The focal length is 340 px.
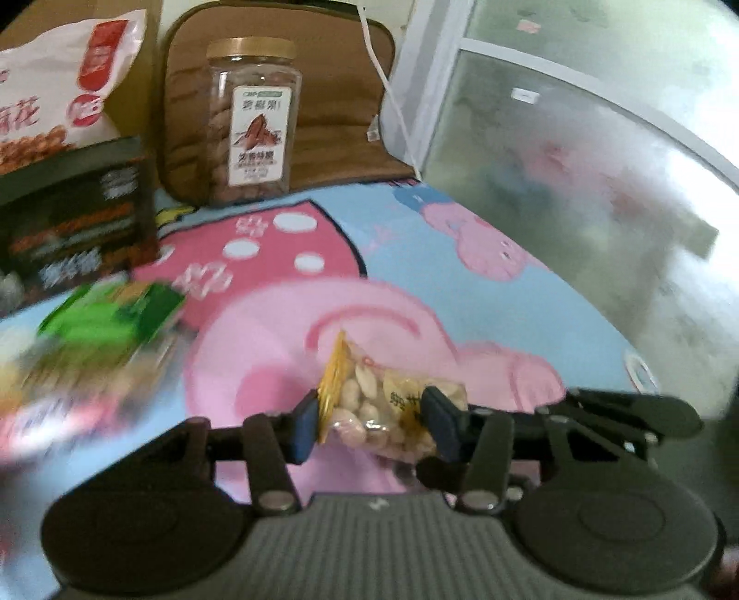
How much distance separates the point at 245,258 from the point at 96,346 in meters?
0.139

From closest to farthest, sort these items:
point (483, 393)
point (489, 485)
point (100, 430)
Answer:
point (489, 485), point (100, 430), point (483, 393)

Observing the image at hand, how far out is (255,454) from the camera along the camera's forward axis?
0.074 m

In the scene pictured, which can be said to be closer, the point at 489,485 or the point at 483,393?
the point at 489,485

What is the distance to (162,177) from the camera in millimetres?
347

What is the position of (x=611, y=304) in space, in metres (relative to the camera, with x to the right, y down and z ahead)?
(0.328, -0.018, 0.406)

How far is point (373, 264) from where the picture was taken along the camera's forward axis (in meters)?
0.273

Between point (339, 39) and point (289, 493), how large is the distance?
0.543 m

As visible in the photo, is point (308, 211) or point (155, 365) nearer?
point (155, 365)

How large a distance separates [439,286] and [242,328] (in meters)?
0.155

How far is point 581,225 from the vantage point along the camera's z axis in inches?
16.06

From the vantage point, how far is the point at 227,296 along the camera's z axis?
208 millimetres

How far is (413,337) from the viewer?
0.724 ft

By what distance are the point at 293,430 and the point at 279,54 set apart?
12.62 inches

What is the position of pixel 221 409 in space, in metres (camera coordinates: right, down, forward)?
(-0.076, 0.045, 0.150)

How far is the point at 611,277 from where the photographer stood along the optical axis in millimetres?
397

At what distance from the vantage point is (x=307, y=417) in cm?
11.0

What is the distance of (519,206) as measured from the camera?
0.470 m

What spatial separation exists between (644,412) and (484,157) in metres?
0.450

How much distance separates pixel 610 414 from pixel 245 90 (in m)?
0.362

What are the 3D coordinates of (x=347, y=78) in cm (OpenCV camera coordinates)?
(-4.8, -36.7, 43.5)

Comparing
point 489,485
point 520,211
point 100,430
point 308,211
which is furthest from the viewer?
point 520,211
